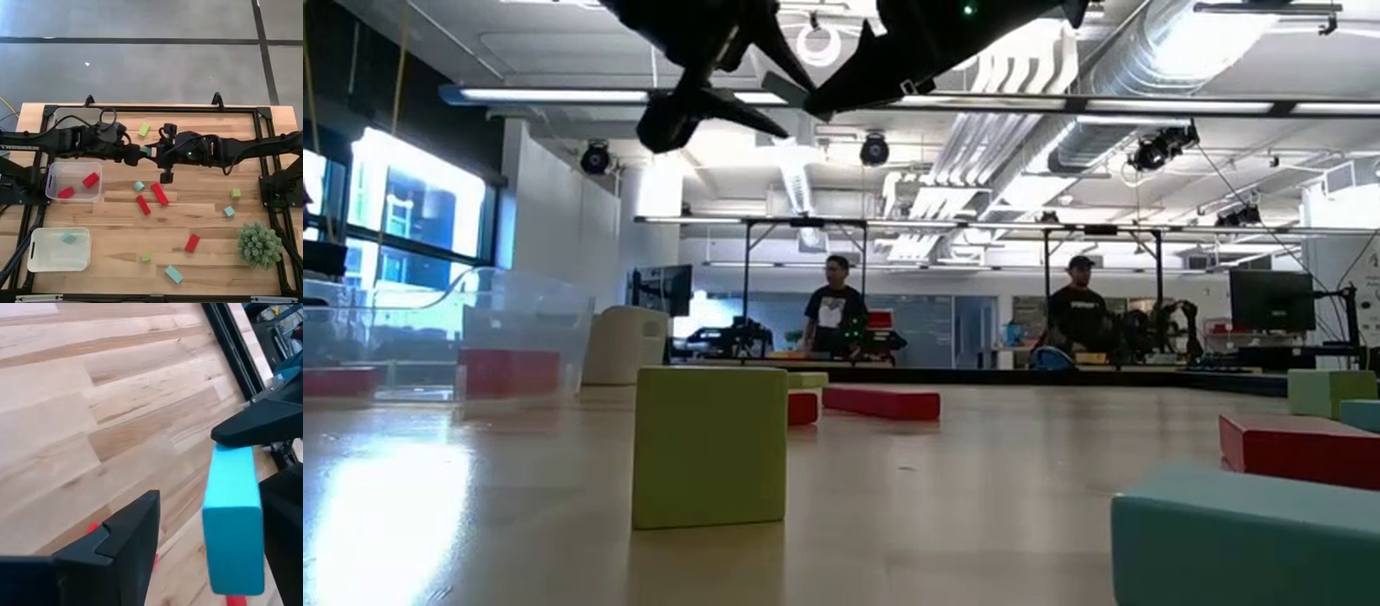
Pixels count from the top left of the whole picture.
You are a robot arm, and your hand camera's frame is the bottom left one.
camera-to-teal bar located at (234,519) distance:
0.080 metres
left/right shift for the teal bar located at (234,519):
Right by 0.004 metres
